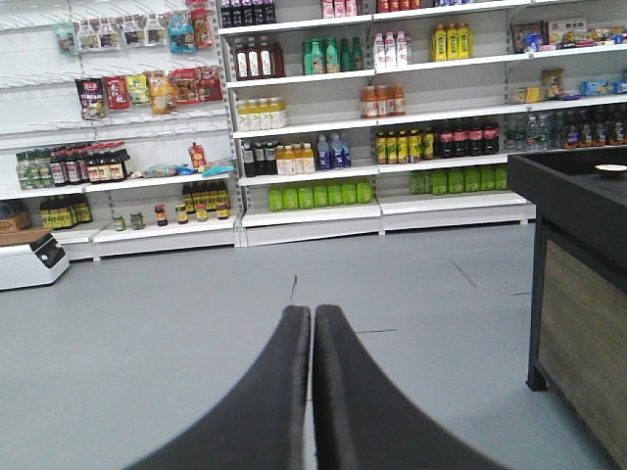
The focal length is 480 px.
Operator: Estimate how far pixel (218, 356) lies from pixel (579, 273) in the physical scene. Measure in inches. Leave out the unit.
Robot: 51.5
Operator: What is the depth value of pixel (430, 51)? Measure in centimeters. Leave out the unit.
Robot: 310.9
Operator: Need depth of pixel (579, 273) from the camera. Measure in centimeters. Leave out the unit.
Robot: 121.9
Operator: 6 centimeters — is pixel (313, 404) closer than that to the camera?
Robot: no
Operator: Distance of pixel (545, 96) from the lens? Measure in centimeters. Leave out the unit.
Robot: 317.7
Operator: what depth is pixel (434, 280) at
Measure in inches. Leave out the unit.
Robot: 95.0
